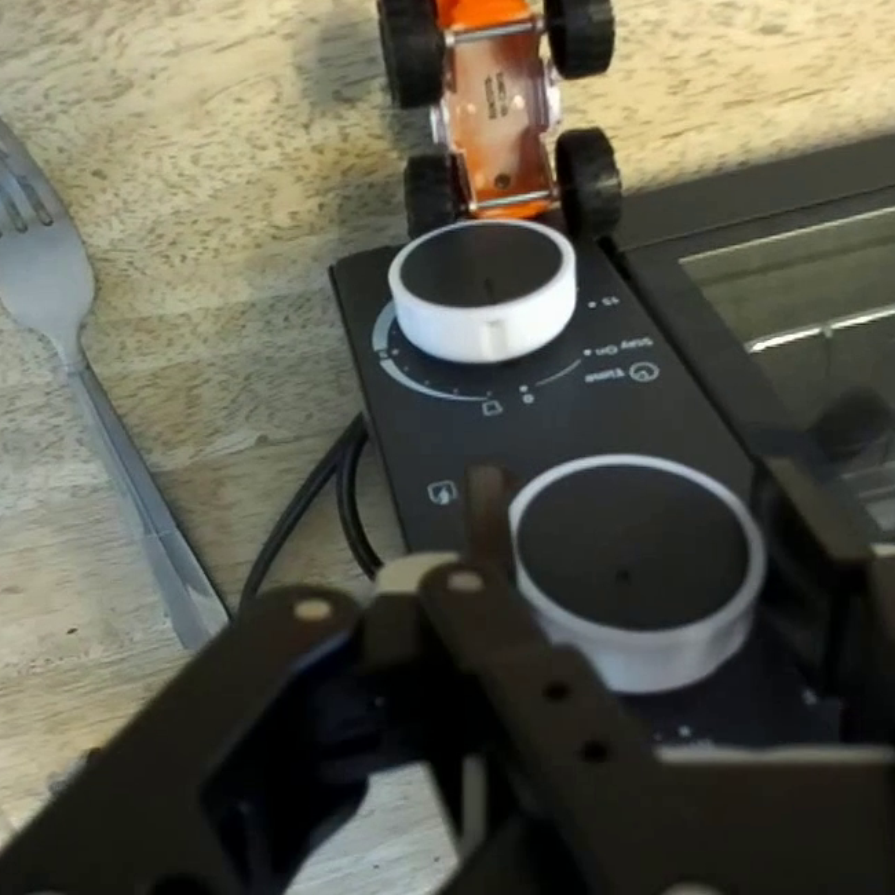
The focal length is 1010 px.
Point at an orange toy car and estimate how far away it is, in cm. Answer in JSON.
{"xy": [470, 70], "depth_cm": 24.6}
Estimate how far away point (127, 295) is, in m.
0.289
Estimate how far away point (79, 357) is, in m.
0.287
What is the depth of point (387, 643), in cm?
12.0
